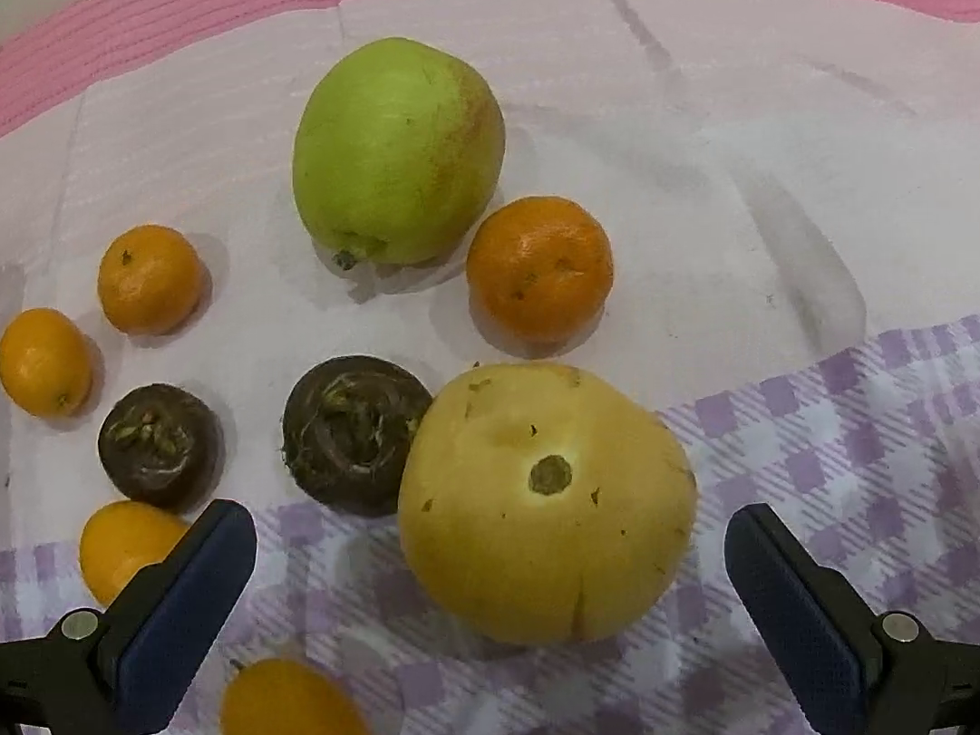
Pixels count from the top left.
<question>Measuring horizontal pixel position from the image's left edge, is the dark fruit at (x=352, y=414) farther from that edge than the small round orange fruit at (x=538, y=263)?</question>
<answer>No.</answer>
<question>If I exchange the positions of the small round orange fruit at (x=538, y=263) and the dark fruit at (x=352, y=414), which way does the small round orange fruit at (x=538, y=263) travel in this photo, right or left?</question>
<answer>Left.</answer>
